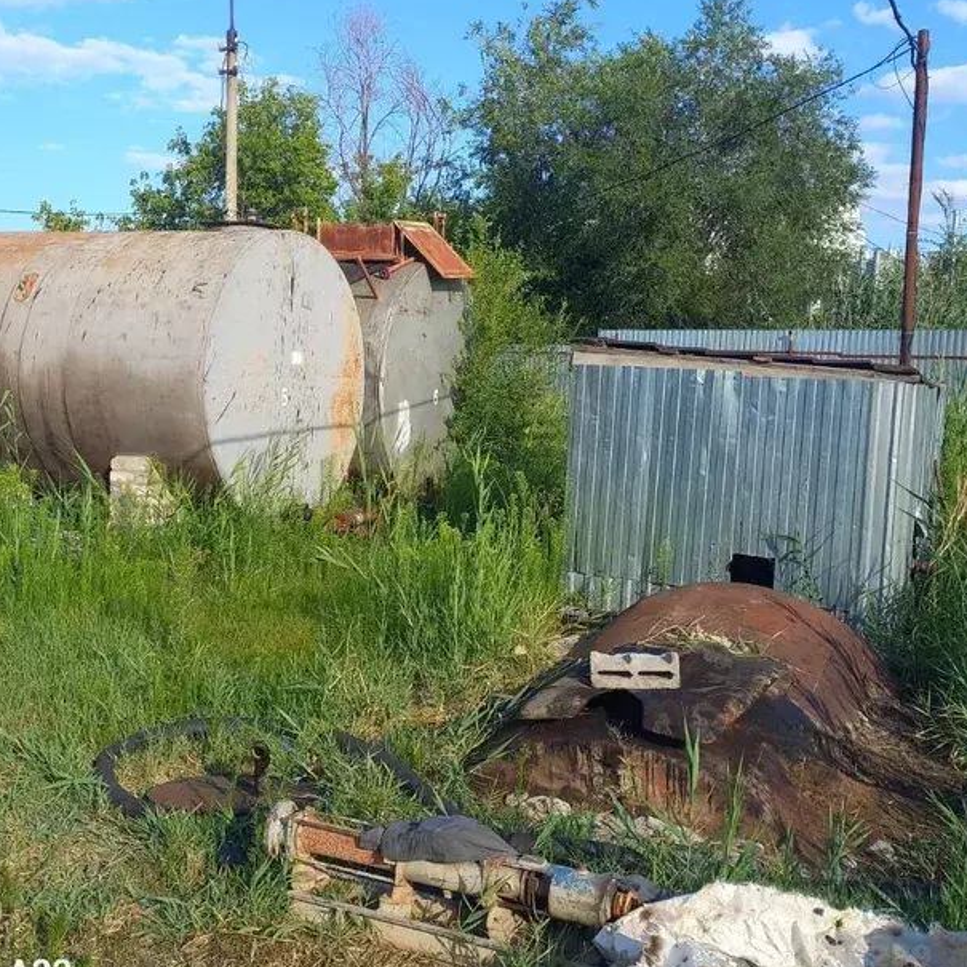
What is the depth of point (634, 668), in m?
4.793
